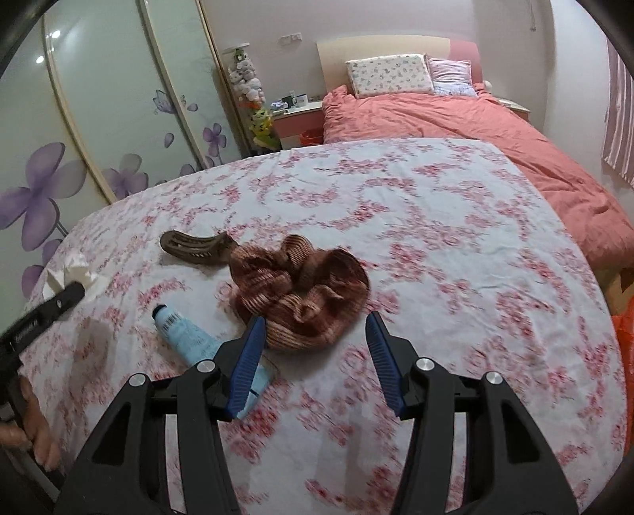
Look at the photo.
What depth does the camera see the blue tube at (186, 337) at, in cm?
15.2 centimeters
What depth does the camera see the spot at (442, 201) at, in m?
0.227 meters
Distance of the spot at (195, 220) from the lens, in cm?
29.6 centimeters
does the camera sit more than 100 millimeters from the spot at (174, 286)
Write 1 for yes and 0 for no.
1
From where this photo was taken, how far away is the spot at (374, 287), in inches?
7.0 inches
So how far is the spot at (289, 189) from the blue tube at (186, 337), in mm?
208 millimeters
